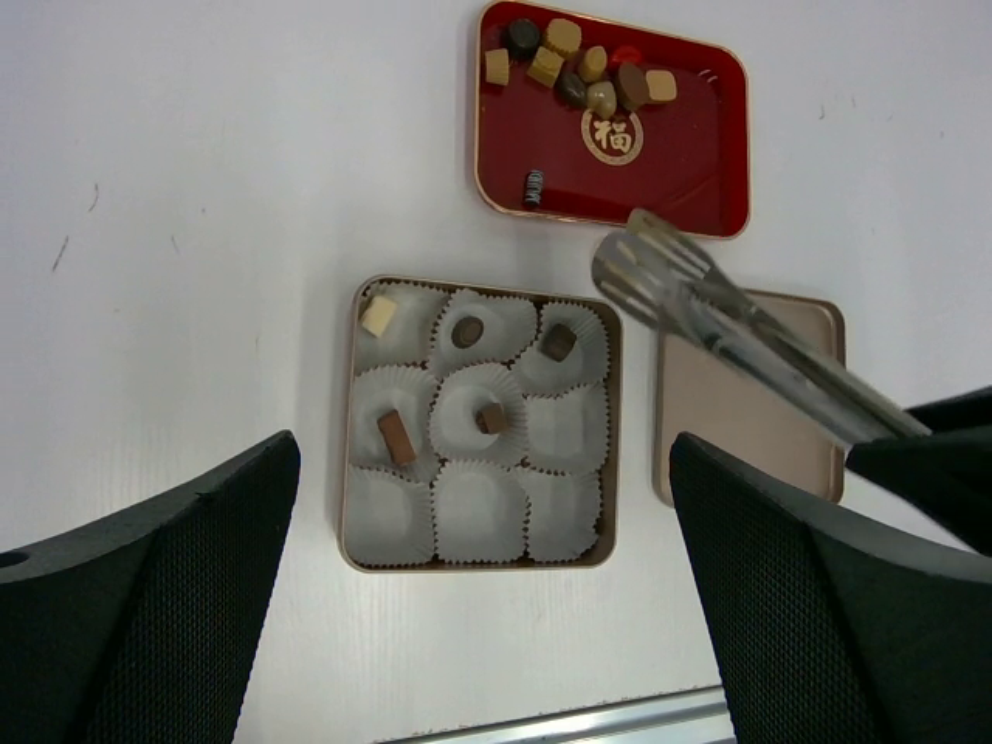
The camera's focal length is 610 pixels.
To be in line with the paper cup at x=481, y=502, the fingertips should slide 0.7 cm to the left.
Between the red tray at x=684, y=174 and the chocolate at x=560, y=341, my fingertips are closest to the chocolate.
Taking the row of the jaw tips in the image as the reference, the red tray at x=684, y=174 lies above it.
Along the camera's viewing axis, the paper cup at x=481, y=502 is 41.4 cm out.
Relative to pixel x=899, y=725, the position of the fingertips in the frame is higher.
